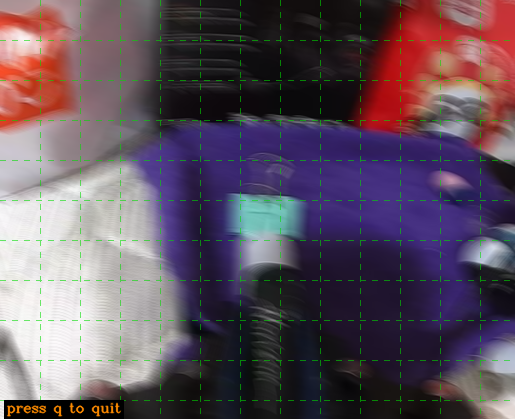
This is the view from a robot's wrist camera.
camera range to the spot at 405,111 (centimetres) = 27.5
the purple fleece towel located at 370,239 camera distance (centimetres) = 20.8
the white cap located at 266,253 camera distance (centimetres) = 15.2
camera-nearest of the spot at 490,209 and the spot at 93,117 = spot at 93,117
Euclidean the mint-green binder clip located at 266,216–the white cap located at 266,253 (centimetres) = 4.6
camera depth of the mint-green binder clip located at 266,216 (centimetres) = 19.4
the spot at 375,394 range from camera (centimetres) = 5.7
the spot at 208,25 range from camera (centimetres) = 20.6
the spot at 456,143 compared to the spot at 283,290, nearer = spot at 283,290
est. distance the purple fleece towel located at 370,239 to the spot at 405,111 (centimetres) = 16.4
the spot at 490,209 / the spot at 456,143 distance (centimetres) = 8.7
